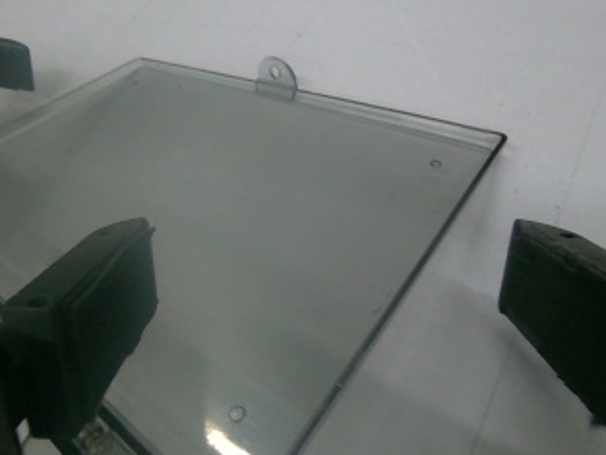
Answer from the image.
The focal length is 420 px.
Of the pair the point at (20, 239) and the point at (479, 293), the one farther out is the point at (20, 239).
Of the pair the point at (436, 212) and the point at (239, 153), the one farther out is the point at (239, 153).
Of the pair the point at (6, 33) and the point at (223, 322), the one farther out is the point at (6, 33).
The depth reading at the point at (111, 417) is 124 mm.
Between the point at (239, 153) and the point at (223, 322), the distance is 68 mm.
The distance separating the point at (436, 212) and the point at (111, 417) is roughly 116 mm.
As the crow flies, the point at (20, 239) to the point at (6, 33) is 201 mm.
